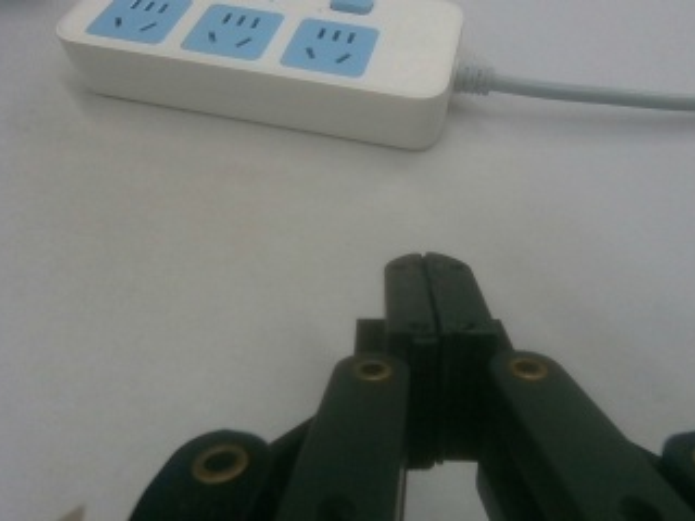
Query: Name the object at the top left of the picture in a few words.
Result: A power strip
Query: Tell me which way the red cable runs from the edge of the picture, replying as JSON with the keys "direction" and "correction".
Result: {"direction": "in from the right edge", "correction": "the cable is pale grey or white, not red"}
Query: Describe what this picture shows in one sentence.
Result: A black gripper with its jaws closed points across a pale surface towards a white power strip with blue socket panels and a cable.
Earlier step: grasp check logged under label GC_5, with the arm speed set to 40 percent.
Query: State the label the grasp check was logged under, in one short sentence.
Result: The grasp check was logged under the label GC_5.
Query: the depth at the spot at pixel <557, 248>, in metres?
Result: The spot at pixel <557, 248> appears at a camera distance of 0.174 m.
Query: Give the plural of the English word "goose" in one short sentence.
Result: The plural of "goose" is "geese".
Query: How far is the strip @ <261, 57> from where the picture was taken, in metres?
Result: The range from the camera to the strip @ <261, 57> is 0.191 m.
